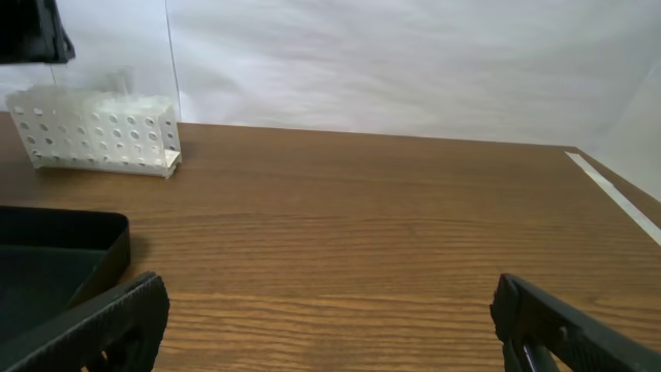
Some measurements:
* **end effector tip to the black tray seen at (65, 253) distance:** 0.348 metres
* **gripper tip distance to the white perforated rack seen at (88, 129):** 0.445 metres
